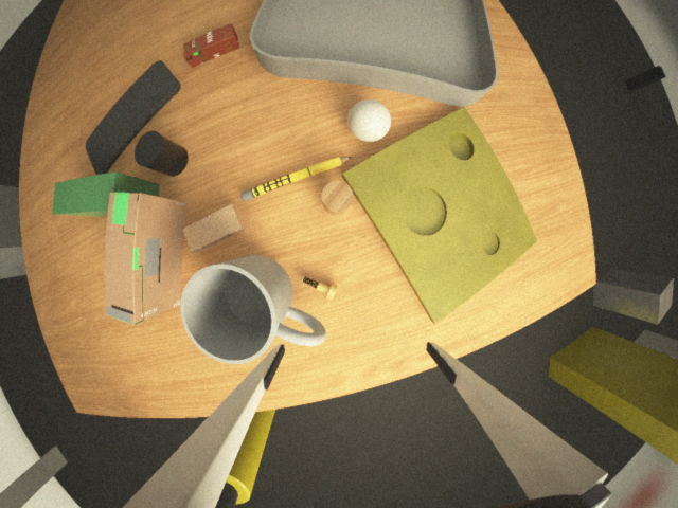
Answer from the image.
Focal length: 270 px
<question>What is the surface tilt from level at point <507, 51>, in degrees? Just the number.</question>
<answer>0</answer>
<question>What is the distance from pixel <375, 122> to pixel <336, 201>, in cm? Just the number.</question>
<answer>7.9</answer>
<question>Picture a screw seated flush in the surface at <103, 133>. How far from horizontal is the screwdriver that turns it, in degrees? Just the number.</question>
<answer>90</answer>
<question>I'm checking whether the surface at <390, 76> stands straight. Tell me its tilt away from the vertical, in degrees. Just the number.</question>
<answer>1</answer>
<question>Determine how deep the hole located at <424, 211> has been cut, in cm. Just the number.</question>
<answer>0.5</answer>
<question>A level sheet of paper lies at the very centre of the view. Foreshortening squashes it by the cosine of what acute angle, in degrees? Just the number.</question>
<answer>4</answer>
